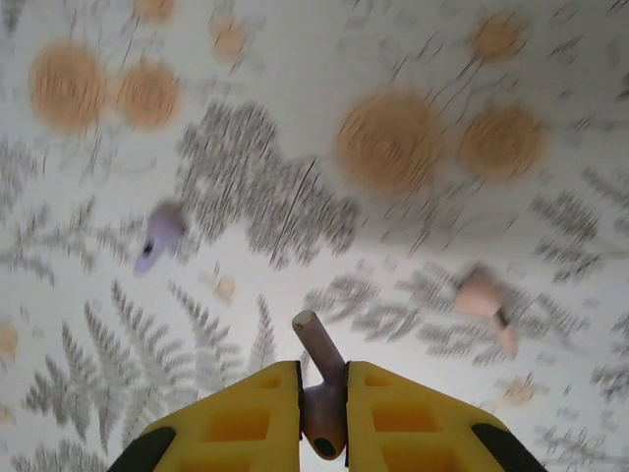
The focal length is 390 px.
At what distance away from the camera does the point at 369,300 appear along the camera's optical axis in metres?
0.159

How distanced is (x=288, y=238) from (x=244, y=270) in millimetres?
25

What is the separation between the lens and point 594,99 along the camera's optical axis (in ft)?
0.446

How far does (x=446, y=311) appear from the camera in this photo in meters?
0.153

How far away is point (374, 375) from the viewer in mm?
82

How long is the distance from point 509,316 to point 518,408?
0.038 meters

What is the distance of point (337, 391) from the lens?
8.8 cm

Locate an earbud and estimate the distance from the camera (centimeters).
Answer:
(316,344), 9.0 centimeters

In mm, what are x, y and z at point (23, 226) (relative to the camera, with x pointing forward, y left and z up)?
(186, 144, 4)

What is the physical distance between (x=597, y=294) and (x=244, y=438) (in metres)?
0.140

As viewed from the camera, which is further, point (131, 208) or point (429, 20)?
point (131, 208)

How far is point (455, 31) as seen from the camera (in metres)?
0.142

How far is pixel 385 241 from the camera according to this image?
0.508ft

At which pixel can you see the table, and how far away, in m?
(393,246), 0.155 m

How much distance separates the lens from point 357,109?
15.1 centimetres

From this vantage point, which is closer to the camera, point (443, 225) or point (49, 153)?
point (443, 225)

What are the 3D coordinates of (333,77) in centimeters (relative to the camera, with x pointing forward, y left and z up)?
(15.2, -0.6, 6.3)

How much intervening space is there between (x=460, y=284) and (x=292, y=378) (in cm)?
9.4
